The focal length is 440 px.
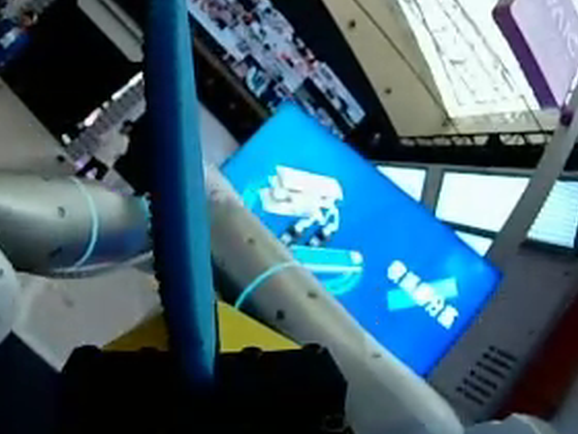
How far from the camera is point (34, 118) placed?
672.2 centimetres

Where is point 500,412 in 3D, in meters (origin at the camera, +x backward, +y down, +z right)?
(-2.224, 1.205, 1.301)

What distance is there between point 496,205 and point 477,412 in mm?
1587

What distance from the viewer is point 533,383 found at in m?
2.19

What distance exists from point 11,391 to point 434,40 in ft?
20.57

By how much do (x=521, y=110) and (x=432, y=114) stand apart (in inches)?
73.54

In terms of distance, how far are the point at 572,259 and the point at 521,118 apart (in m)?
2.81

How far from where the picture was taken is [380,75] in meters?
6.47

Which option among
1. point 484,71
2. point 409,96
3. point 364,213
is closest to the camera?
point 364,213

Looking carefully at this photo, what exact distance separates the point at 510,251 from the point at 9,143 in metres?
5.65

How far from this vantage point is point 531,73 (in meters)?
1.82

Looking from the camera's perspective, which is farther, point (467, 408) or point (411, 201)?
point (467, 408)

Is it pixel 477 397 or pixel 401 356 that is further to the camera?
pixel 477 397

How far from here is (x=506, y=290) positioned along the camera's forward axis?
271.9 cm

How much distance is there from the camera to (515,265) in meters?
2.78

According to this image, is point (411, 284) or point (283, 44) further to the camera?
point (283, 44)

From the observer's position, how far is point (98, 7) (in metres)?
6.44

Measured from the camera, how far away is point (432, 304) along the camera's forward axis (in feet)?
4.67

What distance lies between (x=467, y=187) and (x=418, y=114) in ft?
10.96

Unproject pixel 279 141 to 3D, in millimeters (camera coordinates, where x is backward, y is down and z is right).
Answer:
(-1575, -273, -32)

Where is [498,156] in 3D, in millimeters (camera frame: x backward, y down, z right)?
(-4988, -635, 2641)

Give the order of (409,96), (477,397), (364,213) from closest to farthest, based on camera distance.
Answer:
(364,213) → (477,397) → (409,96)

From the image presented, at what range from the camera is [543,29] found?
1744mm
